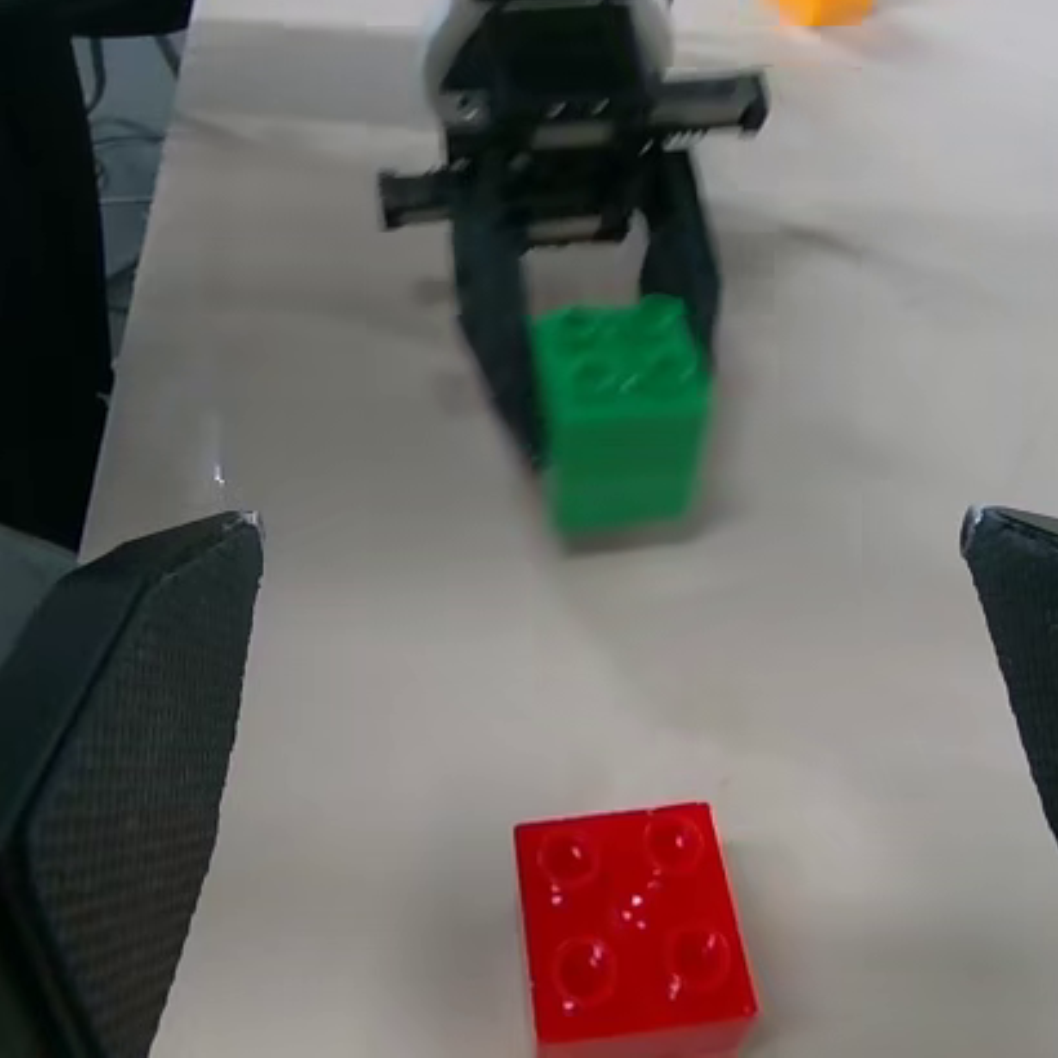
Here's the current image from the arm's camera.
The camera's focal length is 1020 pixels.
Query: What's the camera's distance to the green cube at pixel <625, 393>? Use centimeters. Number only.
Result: 19.8
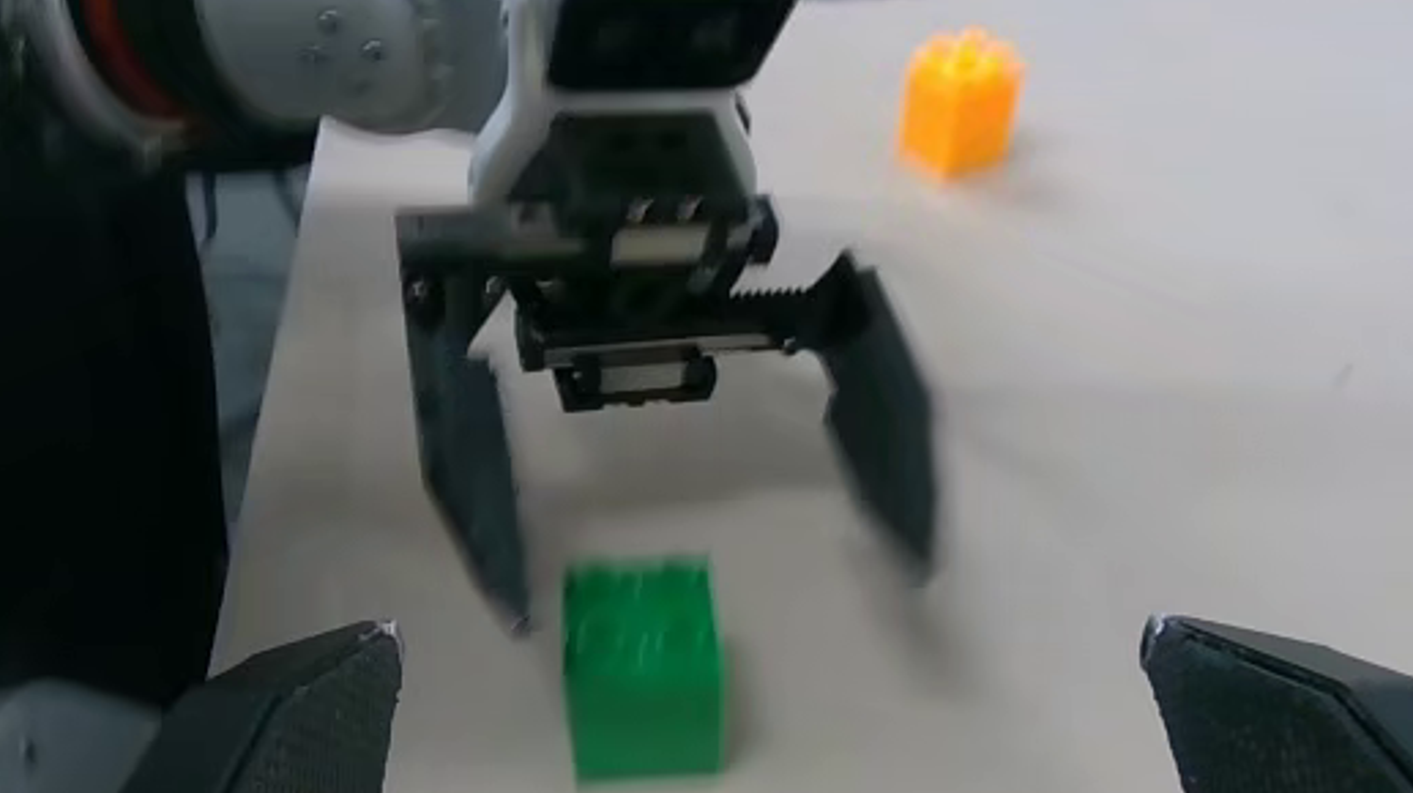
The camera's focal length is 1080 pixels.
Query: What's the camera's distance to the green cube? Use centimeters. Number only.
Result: 20.4
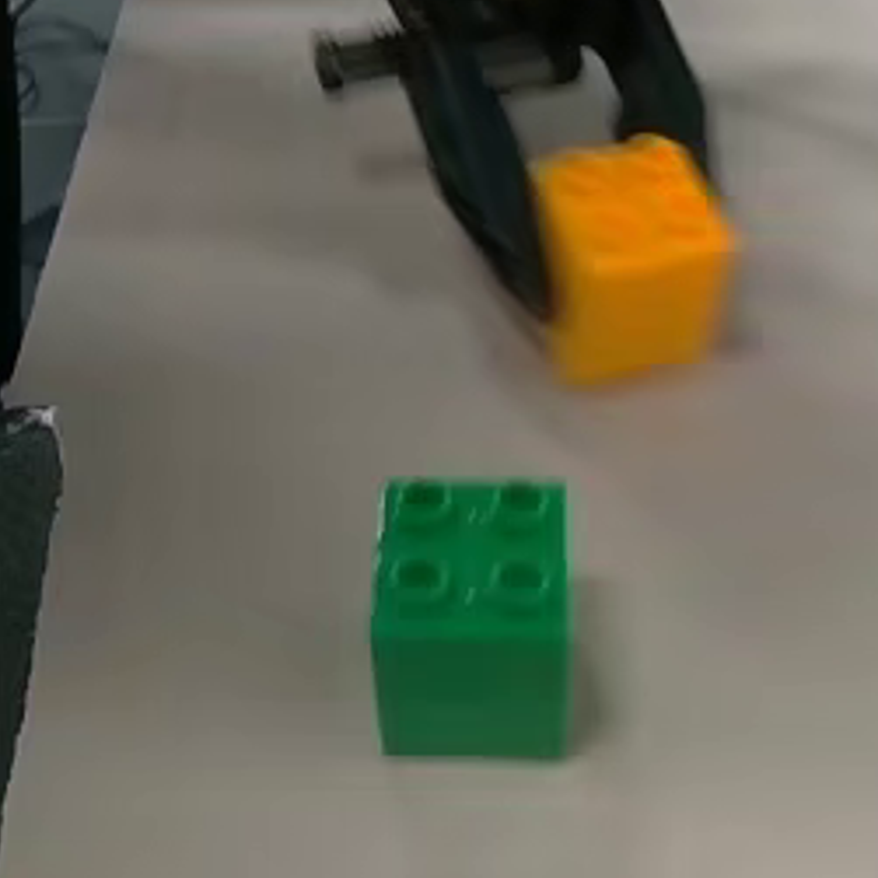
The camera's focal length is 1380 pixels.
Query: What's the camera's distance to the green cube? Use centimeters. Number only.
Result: 20.8
